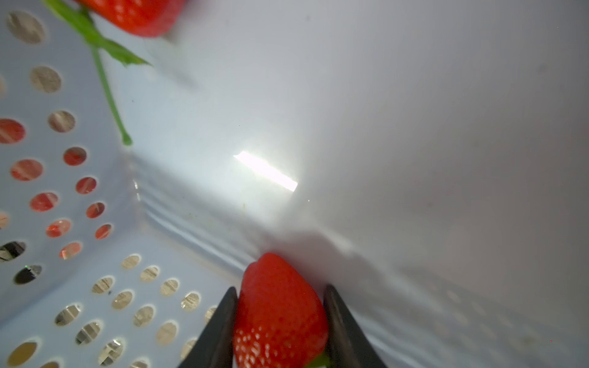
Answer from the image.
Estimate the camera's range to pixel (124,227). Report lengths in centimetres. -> Around 12.5 centimetres.
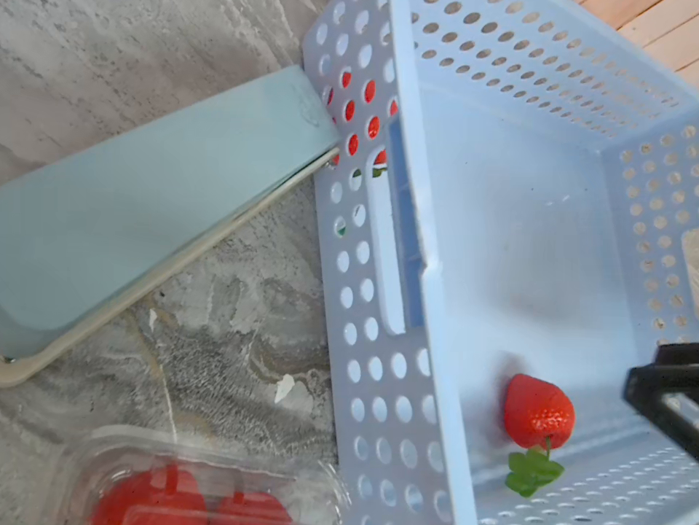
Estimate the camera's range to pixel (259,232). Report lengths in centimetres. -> Around 21.8 centimetres.
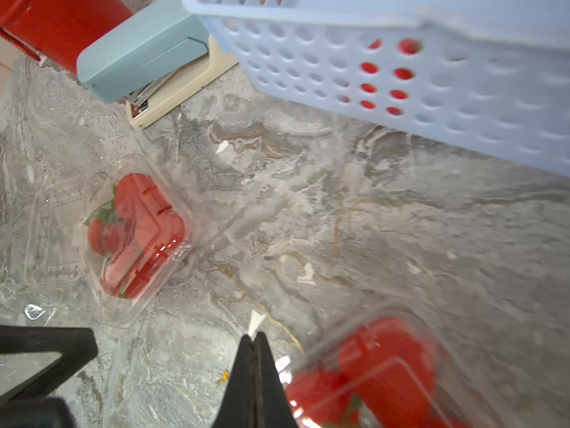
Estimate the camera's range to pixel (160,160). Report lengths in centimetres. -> Around 22.1 centimetres.
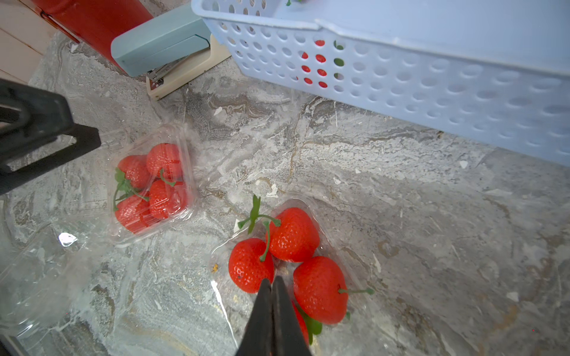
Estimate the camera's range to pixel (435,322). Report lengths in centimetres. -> Around 14.1 centimetres.
